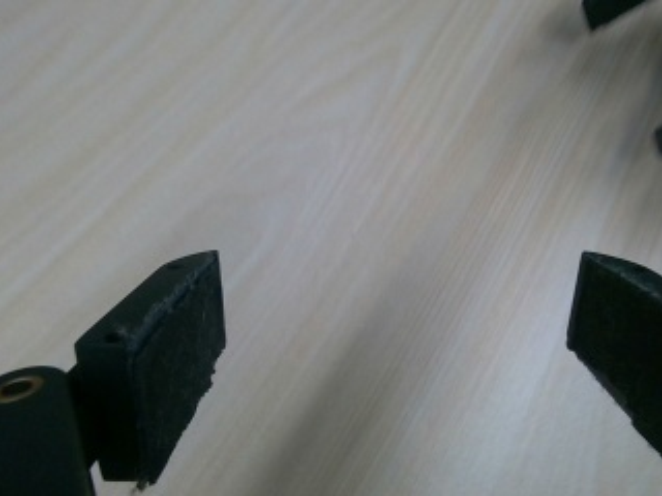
What's the depth to the surface at (646, 375)?
(1) 52 millimetres (2) 74 millimetres
Answer: 2
What depth would a depth sensor at the camera report for the surface at (464, 118)?
(1) 395 millimetres (2) 222 millimetres (3) 703 millimetres
Answer: 2
What's the z-distance of the surface at (131, 391) from the camera?
(1) 40 millimetres (2) 66 millimetres
Answer: 2
